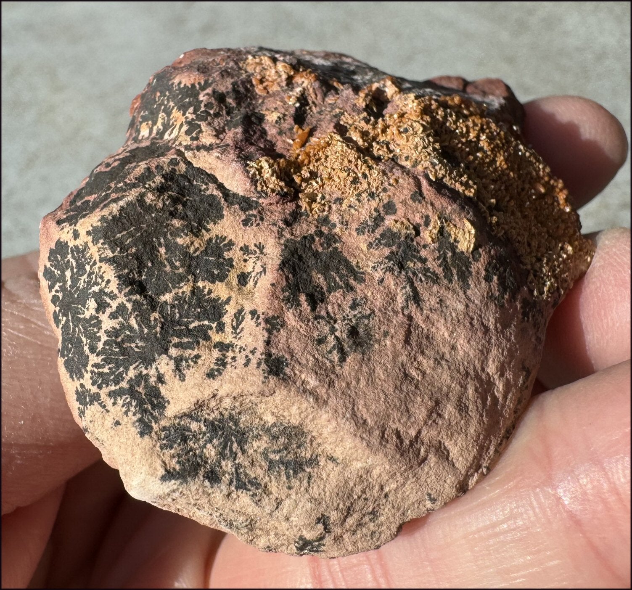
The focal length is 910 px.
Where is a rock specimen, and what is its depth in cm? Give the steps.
Pixel: (306, 295)
Opposite edges: (71, 405), (552, 177)
Apparent span = √((552 − 71)² + (405 − 177)²) = 532 px
True span ≈ 7.0 cm
Distance = focal length × true span / apparent span = 910 × 7.0 / 532 = 12.0 cm
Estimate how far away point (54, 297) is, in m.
0.122
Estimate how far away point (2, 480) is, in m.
0.166
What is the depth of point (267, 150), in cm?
12.4
